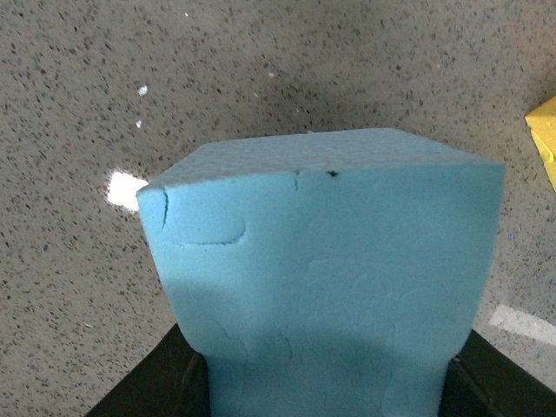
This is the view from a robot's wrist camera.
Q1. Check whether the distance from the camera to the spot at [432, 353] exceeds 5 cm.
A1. yep

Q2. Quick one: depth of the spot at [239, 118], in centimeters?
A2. 19 cm

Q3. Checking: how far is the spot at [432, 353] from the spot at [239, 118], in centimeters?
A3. 16 cm

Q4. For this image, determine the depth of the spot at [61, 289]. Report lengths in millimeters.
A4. 196 mm

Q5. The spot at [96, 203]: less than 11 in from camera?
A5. yep

